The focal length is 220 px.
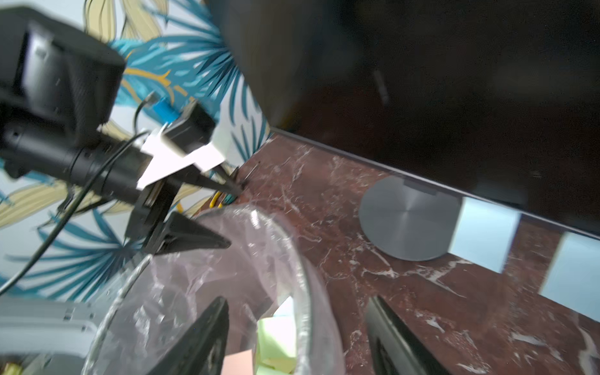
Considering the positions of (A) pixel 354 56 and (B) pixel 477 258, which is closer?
(A) pixel 354 56

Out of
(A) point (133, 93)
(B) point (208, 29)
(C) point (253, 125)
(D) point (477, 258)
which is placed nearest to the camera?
(D) point (477, 258)

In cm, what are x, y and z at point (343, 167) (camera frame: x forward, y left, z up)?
(61.5, -12.3, 5.5)

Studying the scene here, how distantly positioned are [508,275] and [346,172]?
36.6 cm

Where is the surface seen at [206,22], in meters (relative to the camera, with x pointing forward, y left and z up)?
(0.593, 0.264, 0.432)

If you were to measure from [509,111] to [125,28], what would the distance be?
27.78 inches

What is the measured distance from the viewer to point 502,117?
0.628ft

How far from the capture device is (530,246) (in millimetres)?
378

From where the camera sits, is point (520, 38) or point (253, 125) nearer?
point (520, 38)

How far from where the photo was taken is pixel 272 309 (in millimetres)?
391

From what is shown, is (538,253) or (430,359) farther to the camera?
(538,253)

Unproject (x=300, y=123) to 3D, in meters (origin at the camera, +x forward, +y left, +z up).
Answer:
(0.409, -0.001, 0.113)

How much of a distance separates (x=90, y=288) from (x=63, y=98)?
703 millimetres

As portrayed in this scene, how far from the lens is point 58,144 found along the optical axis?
7.18 inches

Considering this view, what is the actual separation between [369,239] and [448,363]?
0.207 metres

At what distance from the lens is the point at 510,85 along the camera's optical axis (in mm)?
171

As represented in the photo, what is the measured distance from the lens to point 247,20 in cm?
29.8

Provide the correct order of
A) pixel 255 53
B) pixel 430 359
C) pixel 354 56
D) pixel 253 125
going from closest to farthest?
pixel 430 359
pixel 354 56
pixel 255 53
pixel 253 125

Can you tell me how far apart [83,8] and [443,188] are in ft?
2.410

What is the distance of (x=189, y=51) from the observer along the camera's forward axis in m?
0.589

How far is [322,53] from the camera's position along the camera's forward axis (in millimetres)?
260

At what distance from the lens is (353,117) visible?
30.7 centimetres

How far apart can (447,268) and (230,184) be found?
15.76 inches
